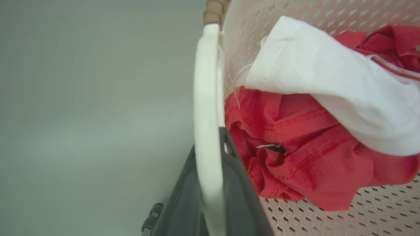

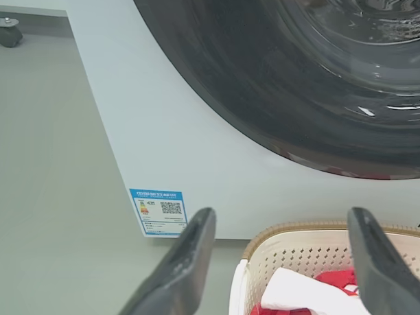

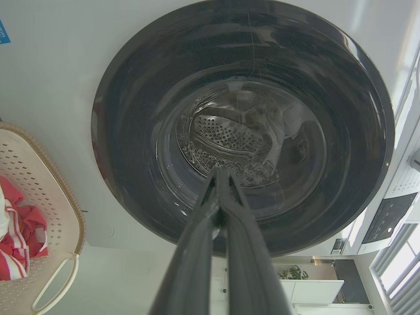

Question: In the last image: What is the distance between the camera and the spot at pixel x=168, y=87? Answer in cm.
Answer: 33.3 cm

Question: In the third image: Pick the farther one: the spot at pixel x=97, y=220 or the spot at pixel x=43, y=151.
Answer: The spot at pixel x=97, y=220

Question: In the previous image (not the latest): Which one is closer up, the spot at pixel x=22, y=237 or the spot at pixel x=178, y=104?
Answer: The spot at pixel x=178, y=104

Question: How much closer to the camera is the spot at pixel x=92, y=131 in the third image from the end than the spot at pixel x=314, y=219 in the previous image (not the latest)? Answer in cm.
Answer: 15.5 cm

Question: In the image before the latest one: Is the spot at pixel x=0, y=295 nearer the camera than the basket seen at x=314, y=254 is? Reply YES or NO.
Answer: NO

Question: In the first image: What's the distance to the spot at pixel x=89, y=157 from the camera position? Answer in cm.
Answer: 33.2 cm

